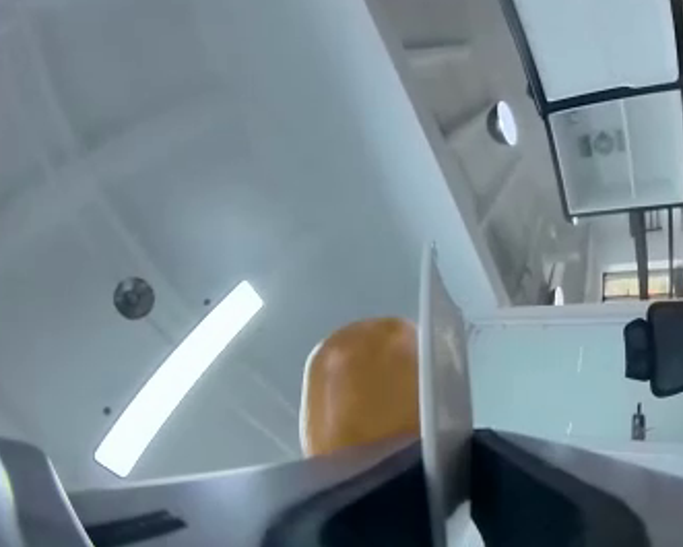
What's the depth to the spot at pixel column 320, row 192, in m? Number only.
2.97
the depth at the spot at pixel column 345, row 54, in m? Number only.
1.93
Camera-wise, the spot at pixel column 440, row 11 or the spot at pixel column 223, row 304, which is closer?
spot at pixel column 223, row 304
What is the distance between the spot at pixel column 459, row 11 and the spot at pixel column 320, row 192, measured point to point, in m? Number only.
4.14
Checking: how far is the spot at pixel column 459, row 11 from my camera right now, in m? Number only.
4.00
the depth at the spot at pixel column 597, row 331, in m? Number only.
1.57
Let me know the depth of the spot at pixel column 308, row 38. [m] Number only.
2.04
